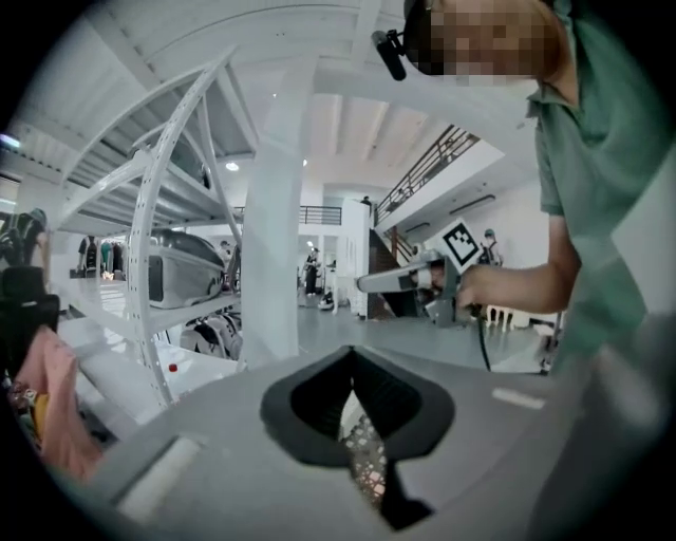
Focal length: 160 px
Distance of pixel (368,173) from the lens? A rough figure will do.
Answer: About 510 cm.
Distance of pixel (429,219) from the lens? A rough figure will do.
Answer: About 381 cm.
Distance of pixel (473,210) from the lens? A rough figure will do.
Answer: About 274 cm.
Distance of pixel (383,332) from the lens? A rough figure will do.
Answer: About 208 cm.
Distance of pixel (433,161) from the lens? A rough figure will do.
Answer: About 267 cm.
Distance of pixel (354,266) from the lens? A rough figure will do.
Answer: About 309 cm.
